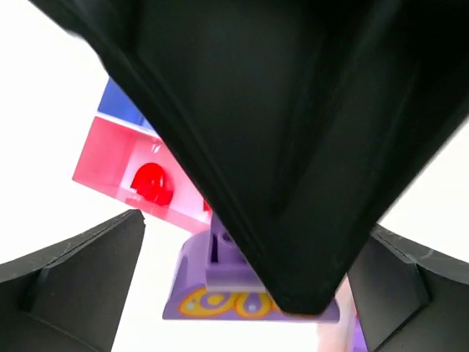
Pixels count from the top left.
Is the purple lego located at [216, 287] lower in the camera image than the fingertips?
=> Yes.
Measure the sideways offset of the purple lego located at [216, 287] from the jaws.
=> 0.004 metres left.
